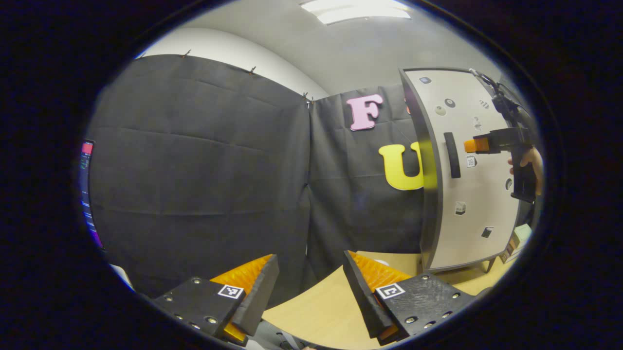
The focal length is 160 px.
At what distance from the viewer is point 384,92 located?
71.7 cm

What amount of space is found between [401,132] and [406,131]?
29mm

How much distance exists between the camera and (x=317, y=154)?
972 millimetres

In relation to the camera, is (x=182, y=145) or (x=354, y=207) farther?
(x=354, y=207)

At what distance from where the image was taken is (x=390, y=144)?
69.8cm

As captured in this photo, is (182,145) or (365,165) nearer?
(182,145)

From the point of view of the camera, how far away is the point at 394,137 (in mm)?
689

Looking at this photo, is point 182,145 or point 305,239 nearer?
point 182,145

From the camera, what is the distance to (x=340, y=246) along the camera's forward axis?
790mm

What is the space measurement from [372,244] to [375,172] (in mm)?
422

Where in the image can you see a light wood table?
(321, 310)

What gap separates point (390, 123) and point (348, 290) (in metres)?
0.855

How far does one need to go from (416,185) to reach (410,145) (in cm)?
22.5

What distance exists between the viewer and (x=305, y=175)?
1.019m

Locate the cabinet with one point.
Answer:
(428, 194)

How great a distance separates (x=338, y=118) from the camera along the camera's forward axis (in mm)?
893

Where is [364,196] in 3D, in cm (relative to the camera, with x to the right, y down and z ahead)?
(27.1, 10.7, 75.3)

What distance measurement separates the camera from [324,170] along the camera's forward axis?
923 millimetres

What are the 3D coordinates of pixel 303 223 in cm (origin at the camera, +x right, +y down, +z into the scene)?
(-4.5, 33.7, 95.8)

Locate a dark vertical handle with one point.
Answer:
(453, 155)
